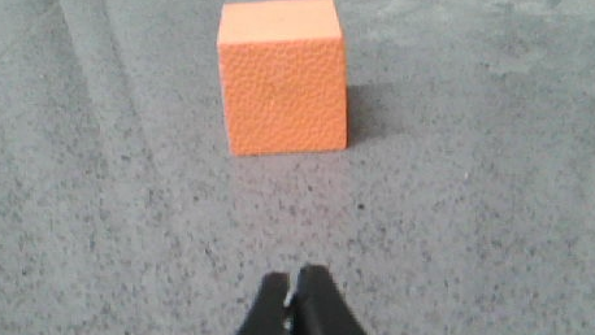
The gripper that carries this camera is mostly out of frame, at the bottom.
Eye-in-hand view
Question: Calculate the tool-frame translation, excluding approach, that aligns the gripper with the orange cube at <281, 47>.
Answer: Left: 0.010 meters and up: 0.009 meters

